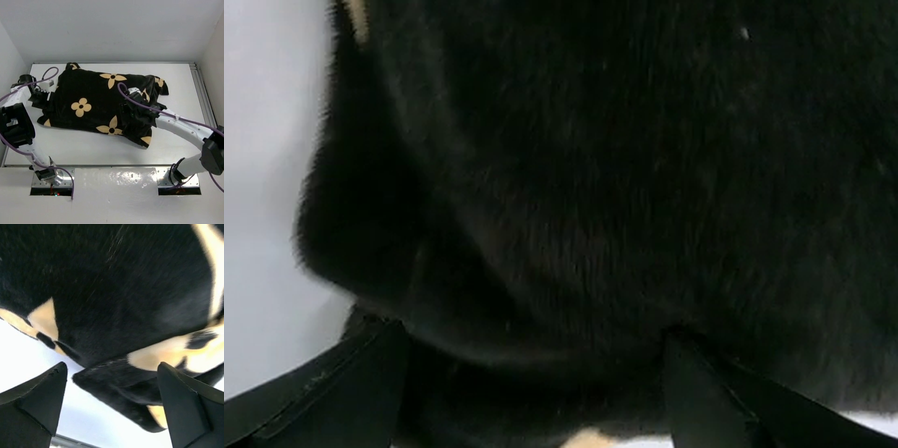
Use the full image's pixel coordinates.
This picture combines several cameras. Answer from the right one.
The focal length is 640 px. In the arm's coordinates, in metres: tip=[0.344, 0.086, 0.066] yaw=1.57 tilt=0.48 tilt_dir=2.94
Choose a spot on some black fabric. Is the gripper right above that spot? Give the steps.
Black fabric: pixel (679, 110)
Where the gripper would land: (531, 333)
Offset right in the image ≈ 0.031 m
Offset up in the image ≈ 0.052 m
Image right, in the arm's axes = (cos(yaw), sin(yaw)) = (cos(1.57), sin(1.57)) = (0.001, 1.000)
Image up, in the arm's axes = (-sin(yaw), cos(yaw)) = (-1.000, 0.001)
Move = offset right × image right + offset up × image up = 0.031 × (0.001, 1.000) + 0.052 × (-1.000, 0.001) = (-0.052, 0.031) m
New position = tip + move = (0.344, 0.086) + (-0.052, 0.031) = (0.292, 0.117) m
Distance to move = √((-0.052)² + 0.031²) = 0.061 m
Lined up (within 0.02 m)? 0.061 ≥ 0.02, so no
